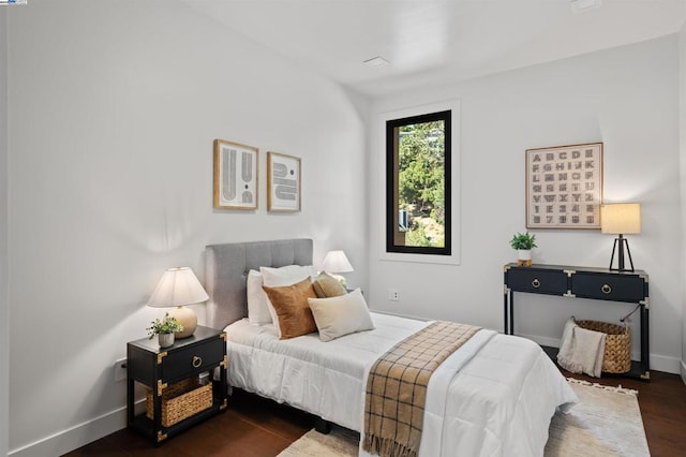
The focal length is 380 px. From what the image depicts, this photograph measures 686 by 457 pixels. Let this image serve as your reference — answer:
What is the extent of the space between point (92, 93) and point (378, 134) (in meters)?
3.25

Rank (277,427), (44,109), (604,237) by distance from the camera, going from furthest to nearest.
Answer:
1. (604,237)
2. (277,427)
3. (44,109)

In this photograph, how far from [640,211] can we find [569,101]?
1.21 metres

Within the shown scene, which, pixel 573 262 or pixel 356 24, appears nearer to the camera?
pixel 356 24

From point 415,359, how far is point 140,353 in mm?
1567

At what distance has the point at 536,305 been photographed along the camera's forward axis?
3.83m

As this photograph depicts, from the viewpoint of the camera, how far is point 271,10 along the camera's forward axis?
277cm

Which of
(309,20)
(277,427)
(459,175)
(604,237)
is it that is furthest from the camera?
(459,175)

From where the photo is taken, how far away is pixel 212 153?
2.89m

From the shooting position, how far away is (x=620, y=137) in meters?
3.45

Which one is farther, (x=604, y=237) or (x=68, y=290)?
(x=604, y=237)

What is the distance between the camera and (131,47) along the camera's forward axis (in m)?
2.38

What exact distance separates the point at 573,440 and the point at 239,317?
2323 mm

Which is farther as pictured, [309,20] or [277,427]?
[309,20]

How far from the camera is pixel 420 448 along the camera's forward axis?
1.80 metres

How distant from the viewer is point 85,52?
2.17 metres

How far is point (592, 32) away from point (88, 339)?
14.1 ft

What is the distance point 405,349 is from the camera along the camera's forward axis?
7.33ft

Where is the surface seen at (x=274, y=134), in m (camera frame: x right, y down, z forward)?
(-0.62, -0.85, 3.44)

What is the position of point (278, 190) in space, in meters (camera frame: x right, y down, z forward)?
(-0.59, -0.35, 3.46)

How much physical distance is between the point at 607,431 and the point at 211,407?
2449 millimetres

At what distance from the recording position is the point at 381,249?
480 cm

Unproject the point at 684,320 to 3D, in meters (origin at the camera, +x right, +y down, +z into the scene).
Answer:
(2.81, 0.75, 3.12)
